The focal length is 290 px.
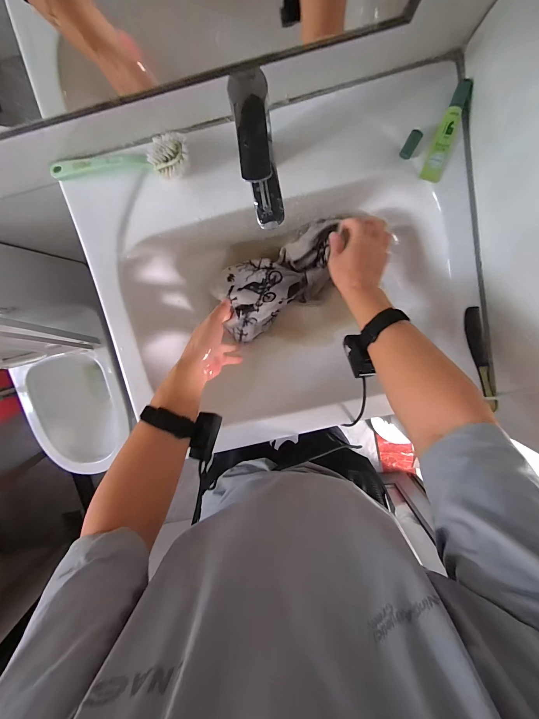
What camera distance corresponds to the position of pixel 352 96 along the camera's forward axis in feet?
1.341

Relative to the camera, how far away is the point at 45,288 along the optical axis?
35.58 inches

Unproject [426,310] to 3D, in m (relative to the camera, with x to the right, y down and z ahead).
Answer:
(0.273, -0.086, 0.502)

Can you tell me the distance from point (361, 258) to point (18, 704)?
1.802 ft

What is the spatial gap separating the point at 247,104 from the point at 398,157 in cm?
25.6

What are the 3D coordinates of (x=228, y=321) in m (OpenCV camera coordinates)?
(-0.076, -0.071, 0.531)

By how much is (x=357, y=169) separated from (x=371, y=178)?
2.6 cm

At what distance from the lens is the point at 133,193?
44.1 centimetres

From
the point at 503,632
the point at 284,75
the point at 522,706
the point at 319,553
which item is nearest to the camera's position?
the point at 522,706

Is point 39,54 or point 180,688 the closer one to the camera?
point 180,688

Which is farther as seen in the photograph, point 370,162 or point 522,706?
point 370,162

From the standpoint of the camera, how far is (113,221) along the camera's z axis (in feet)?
1.482

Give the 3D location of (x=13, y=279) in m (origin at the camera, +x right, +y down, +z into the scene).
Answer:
(-0.733, -0.230, 0.824)

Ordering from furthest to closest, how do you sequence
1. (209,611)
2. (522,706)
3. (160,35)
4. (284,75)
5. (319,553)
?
(160,35) > (284,75) > (319,553) > (209,611) > (522,706)

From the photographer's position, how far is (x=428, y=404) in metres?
0.324

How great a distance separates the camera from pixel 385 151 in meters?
0.423

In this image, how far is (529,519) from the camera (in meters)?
0.205

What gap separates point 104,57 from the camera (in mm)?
351

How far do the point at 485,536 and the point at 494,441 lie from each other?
0.288ft

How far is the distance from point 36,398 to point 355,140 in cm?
119.5

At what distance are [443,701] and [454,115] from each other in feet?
1.943

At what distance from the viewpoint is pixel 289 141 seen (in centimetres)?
42.7

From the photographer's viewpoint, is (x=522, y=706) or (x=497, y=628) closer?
(x=522, y=706)
